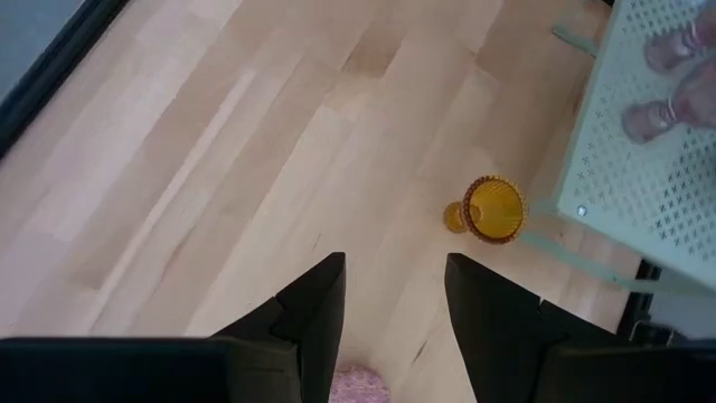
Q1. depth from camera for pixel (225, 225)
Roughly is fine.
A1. I'd say 39 centimetres.

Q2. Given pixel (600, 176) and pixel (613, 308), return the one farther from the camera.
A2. Pixel (613, 308), it's more distant.

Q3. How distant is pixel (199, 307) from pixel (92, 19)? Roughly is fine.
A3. Approximately 32 centimetres.

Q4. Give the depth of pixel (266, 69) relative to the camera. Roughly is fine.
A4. Depth: 42 centimetres.

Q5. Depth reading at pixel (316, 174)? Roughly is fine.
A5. Depth: 42 centimetres.

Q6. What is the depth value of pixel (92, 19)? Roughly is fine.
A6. Somewhere near 38 centimetres.

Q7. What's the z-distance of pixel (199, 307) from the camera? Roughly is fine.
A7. The depth is 37 centimetres.

